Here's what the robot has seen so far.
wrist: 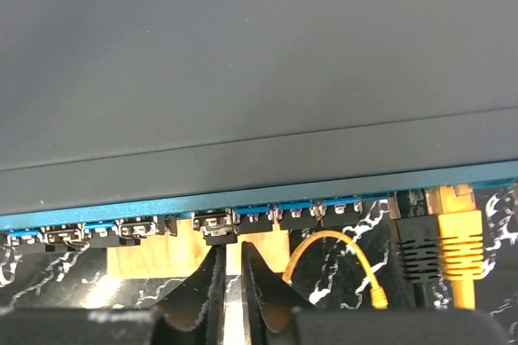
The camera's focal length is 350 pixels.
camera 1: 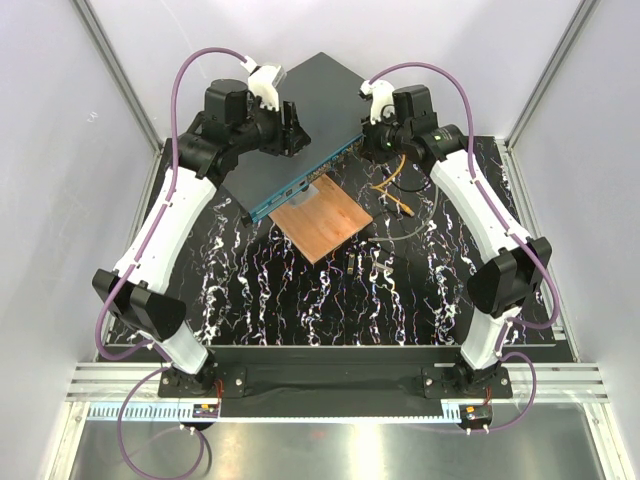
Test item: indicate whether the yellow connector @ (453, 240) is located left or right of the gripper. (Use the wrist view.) Right
